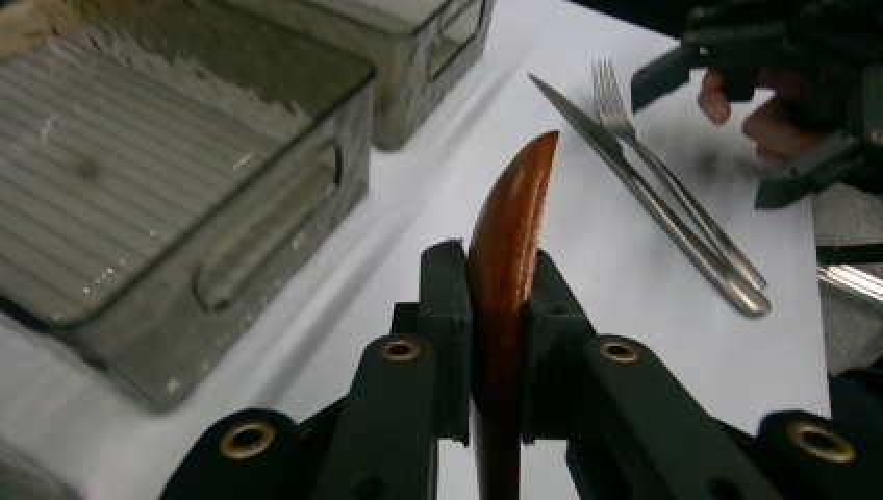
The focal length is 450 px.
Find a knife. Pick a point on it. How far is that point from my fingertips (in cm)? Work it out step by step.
Where the fingertips would meet: pixel (480, 280), depth ≈ 11.4 cm
Knife: pixel (746, 296), depth ≈ 24.9 cm
Ahead = object depth - fingertip depth = 24.9 - 11.4 = 13.5 cm
Right of the fingertips ≈ 15.9 cm
Down from the fingertips ≈ 1.8 cm
Straight-line distance = √(ahead² + right² + down²) = √(13.5² + 15.9² + 1.8²) = 20.9 cm
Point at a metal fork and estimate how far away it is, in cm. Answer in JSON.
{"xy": [611, 111], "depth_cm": 32.8}
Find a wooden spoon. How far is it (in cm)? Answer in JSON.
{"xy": [500, 265], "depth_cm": 8.2}
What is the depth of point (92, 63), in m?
0.285
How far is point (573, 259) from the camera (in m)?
0.252
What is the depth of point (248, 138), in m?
0.266
